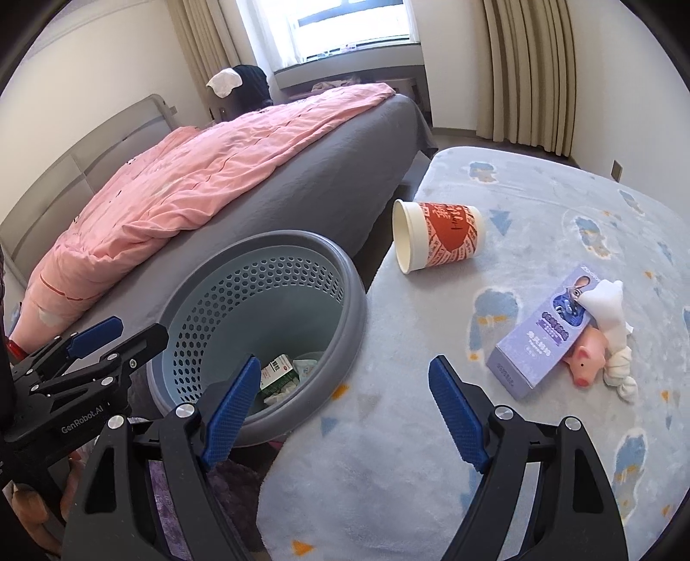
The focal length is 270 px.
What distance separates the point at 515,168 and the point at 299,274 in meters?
0.421

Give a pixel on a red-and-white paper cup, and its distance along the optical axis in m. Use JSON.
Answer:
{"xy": [438, 242], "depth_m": 0.220}

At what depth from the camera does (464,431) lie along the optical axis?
0.075 meters

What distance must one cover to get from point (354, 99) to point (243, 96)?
1.293 metres

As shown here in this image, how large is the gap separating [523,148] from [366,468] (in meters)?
2.016

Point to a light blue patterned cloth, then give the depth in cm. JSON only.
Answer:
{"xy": [561, 207], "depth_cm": 28.3}

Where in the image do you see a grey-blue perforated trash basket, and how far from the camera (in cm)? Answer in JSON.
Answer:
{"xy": [354, 298], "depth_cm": 23.2}

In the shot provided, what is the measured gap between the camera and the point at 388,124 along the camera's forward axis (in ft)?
2.382

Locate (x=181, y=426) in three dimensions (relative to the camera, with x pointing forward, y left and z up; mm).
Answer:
(62, 50, -42)

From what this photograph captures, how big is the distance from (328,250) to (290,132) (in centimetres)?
47.0

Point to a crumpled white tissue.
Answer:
[613,319]

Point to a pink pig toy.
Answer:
[584,360]

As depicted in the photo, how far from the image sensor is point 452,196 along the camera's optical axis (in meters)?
0.340

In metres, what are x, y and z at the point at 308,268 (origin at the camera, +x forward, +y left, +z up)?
(0.356, 0.051, 0.028)

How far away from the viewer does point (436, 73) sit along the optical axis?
131.7 centimetres

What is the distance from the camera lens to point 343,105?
0.679 m

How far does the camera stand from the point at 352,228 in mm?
643

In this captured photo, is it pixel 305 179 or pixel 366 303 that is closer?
pixel 366 303

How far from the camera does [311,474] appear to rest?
157 millimetres

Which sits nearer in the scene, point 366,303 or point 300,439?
point 300,439

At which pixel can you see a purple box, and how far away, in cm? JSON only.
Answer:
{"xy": [544, 335], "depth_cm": 15.4}

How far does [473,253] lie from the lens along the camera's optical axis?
237mm
